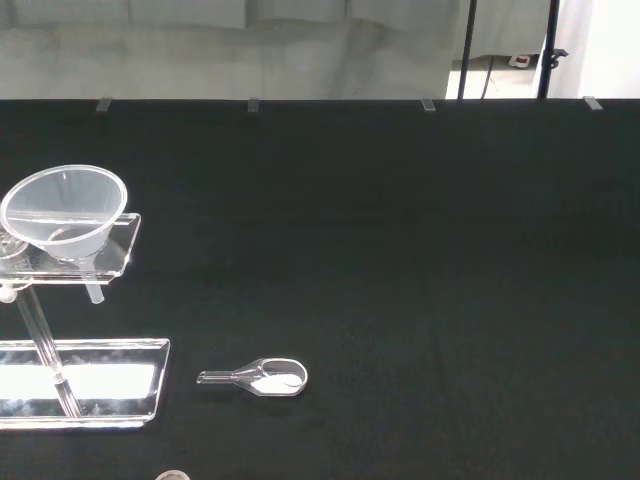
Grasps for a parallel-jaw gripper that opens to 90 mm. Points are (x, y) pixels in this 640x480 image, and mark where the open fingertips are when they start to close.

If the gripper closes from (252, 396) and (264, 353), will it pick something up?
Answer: Yes

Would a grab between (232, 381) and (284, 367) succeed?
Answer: No

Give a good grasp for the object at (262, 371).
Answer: [[267, 389], [279, 357]]

